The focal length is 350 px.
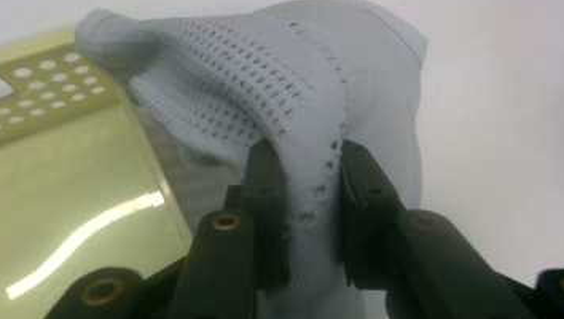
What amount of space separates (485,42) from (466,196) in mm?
174

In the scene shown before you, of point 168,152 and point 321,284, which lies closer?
point 321,284

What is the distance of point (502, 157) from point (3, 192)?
0.437 meters

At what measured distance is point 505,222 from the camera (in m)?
0.331

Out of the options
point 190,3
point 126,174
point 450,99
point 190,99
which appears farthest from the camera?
point 450,99

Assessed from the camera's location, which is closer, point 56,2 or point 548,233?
point 56,2

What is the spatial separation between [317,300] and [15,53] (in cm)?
22.4

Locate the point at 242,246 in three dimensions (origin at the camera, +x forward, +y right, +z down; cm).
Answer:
(6.4, -0.7, 1.6)

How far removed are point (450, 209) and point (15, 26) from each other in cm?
41.6

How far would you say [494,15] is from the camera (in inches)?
15.06

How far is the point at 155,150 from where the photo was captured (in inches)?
11.16

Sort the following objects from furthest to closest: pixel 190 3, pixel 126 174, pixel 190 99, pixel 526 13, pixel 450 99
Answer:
pixel 526 13 > pixel 450 99 > pixel 190 3 > pixel 126 174 > pixel 190 99

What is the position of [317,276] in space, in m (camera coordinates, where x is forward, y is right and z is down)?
(0.089, 0.009, 0.030)

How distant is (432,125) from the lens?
0.338 meters

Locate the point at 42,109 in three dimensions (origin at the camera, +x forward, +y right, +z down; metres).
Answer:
(0.248, -0.177, -0.037)

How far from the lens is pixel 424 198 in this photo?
320mm

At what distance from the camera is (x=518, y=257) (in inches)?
12.83

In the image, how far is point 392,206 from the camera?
0.250 ft

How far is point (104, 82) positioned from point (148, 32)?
162 millimetres

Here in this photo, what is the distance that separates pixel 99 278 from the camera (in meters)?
0.061

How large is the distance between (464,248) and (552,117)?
396 mm

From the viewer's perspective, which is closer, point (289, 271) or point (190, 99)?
point (289, 271)

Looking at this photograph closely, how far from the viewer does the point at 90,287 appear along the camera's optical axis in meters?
0.059
